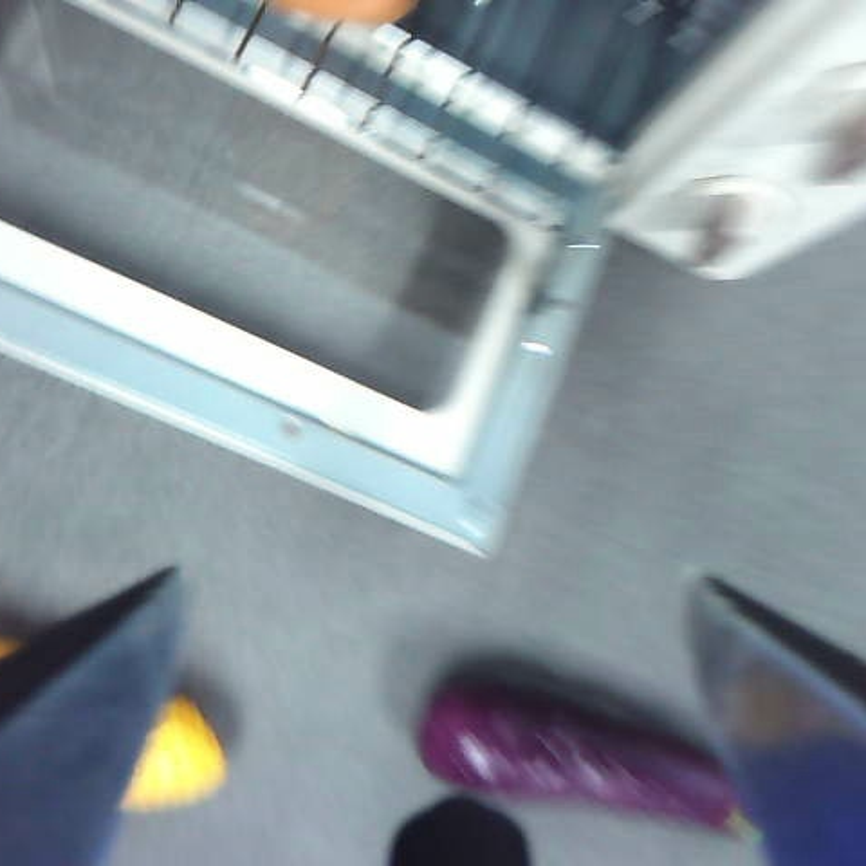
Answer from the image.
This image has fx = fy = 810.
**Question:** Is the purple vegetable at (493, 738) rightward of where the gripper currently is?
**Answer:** Yes

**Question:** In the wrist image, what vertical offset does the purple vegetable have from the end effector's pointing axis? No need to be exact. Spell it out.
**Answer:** Down one hundred forty-six millimetres

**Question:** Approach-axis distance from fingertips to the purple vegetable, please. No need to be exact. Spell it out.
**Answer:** One hundred twenty-seven millimetres

